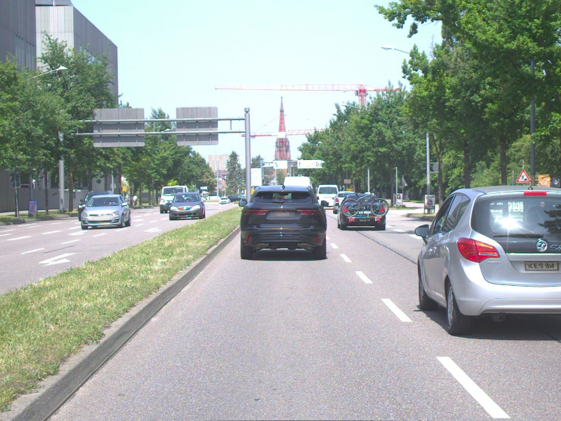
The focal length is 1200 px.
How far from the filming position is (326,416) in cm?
827

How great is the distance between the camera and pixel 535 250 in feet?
38.2

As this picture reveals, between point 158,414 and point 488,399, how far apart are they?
8.10ft

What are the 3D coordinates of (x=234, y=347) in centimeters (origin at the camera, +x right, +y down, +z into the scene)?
(-46, 134, 1187)

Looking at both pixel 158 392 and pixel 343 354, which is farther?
pixel 343 354

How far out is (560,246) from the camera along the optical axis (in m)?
11.7

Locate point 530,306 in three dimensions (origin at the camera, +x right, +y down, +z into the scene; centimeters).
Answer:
(241, 92, 1155)

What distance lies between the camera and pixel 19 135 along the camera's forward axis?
229ft

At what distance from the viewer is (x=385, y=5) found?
3996cm

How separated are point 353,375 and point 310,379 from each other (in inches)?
15.5

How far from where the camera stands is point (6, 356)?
9.27 m

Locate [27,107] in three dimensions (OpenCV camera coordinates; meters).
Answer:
(-14.28, -5.73, 67.84)

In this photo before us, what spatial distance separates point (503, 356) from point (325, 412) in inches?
135

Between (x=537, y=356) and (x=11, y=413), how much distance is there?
5.70 m

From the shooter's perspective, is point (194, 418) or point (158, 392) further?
point (158, 392)

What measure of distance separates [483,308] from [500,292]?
0.27 m

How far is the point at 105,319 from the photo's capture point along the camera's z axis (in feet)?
39.6

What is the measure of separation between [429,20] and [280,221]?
1571 centimetres

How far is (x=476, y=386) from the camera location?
31.4ft

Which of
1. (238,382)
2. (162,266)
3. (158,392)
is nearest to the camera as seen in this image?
(158,392)

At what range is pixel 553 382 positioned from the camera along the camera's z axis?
9762mm

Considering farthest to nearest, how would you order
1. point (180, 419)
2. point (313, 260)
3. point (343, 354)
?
1. point (313, 260)
2. point (343, 354)
3. point (180, 419)

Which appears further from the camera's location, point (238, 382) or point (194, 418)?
point (238, 382)
